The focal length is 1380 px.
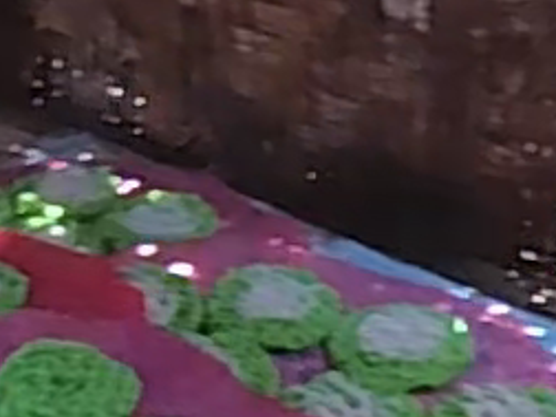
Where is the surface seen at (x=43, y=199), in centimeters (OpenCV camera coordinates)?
(-16.6, -0.6, 97.4)

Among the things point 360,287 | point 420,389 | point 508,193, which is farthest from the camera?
point 508,193

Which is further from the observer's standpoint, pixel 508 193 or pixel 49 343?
pixel 508 193

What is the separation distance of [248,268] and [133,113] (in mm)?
576

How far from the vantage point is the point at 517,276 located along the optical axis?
1.100m

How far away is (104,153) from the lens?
1055 mm

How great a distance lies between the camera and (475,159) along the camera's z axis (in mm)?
1087

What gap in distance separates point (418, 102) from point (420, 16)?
2.91 inches

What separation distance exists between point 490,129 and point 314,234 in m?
0.208

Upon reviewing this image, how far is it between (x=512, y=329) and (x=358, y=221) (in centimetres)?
38.6

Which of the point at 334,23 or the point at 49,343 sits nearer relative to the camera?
the point at 49,343

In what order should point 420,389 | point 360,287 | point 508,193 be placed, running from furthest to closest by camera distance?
1. point 508,193
2. point 360,287
3. point 420,389

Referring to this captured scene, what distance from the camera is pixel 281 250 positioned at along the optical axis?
89.9 cm

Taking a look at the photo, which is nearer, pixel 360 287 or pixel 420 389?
pixel 420 389

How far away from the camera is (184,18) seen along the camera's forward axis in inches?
49.40

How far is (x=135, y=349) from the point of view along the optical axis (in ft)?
2.551

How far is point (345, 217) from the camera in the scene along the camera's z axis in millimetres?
1217

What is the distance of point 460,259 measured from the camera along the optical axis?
1.150 meters

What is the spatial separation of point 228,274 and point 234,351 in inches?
3.31

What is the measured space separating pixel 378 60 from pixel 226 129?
0.204m

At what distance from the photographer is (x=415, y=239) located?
3.846 feet

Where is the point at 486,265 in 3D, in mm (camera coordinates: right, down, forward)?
(169, 46, 1139)

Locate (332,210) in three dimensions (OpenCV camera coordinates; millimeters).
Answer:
(47, 2, 1222)
